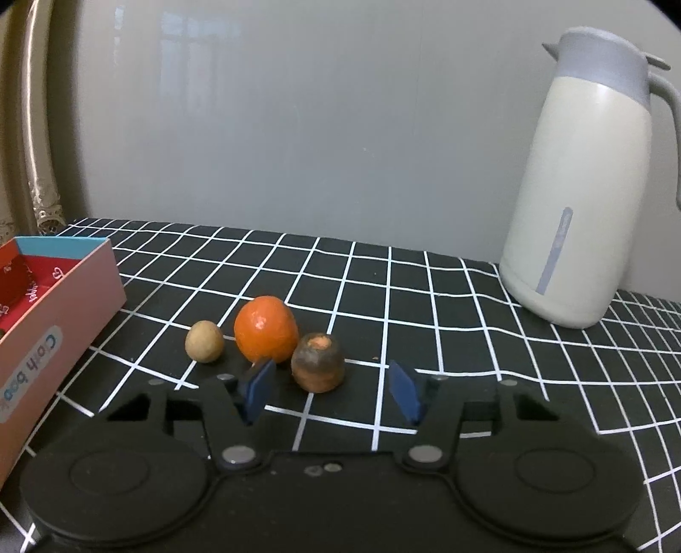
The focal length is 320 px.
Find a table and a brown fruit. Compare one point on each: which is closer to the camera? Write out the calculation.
Table: pixel (426, 306), depth ≈ 24.6 cm
Brown fruit: pixel (318, 362), depth ≈ 16.0 cm
Depths: 16.0 < 24.6
Answer: brown fruit
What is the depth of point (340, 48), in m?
0.262
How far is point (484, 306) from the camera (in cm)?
24.5
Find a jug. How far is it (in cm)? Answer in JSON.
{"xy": [583, 204], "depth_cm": 17.6}
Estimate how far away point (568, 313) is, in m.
0.215
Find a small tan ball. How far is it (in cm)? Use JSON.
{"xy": [204, 341], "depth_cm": 17.1}
